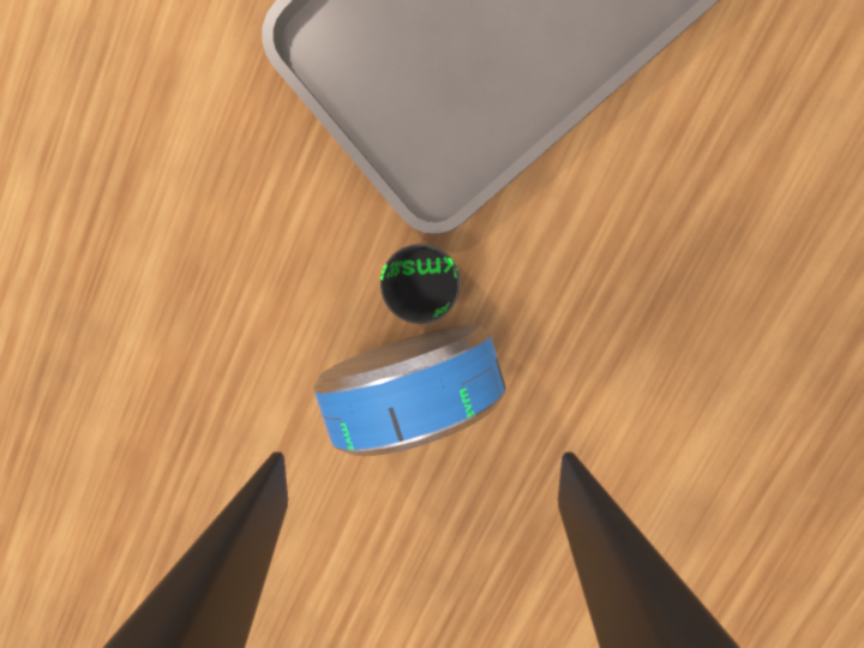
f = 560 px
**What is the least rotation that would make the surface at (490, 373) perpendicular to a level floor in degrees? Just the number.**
24

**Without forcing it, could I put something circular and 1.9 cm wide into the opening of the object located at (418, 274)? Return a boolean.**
true

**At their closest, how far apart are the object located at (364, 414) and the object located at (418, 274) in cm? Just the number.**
0.7

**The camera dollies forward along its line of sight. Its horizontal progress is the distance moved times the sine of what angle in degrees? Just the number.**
10

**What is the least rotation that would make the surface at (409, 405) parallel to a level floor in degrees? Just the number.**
9

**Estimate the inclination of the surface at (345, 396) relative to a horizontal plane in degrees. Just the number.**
28

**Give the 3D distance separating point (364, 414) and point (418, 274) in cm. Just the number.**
9.5

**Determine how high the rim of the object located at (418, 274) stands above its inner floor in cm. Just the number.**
3.3

